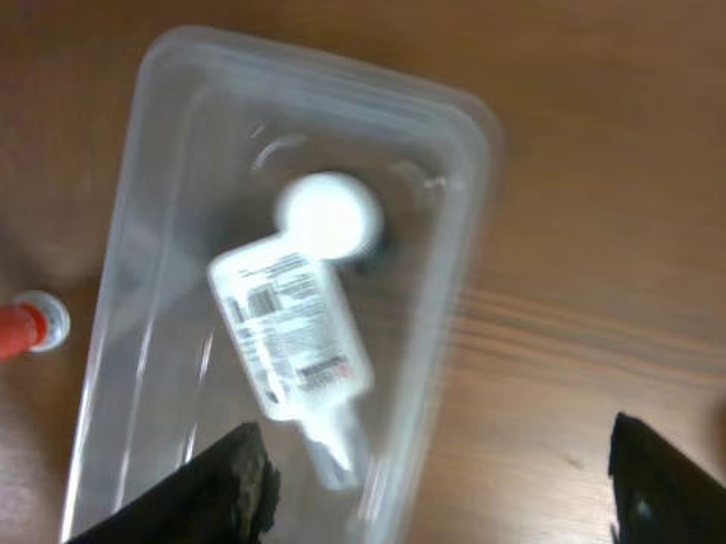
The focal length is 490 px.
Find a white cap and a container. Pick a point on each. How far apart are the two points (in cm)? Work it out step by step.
White cap: pixel (327, 206), depth: about 16.5 cm
Container: pixel (260, 112), depth: about 27.4 cm
Offset across the image: about 8.9 cm
Depth offset = 27.4 - 16.5 = 10.9 cm
Straight-line distance = sqrt(offset across the image^2 + depth offset^2) = sqrt(8.9^2 + 10.9^2) = 14.1 cm
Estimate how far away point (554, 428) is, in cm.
29.4
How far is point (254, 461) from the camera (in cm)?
8.9
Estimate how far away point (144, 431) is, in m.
0.294
